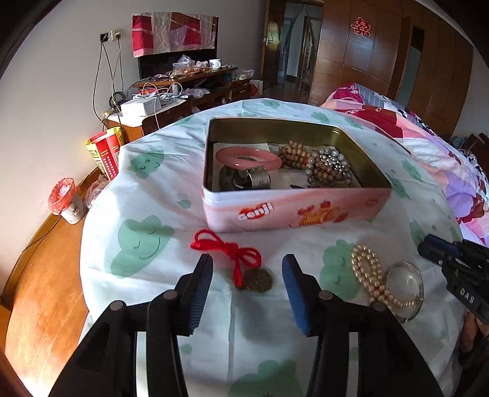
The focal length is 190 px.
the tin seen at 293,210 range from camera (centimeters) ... 15
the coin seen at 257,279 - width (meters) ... 0.02
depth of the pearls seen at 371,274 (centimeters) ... 14
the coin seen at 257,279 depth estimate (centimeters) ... 14
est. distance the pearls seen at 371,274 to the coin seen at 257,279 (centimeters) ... 11
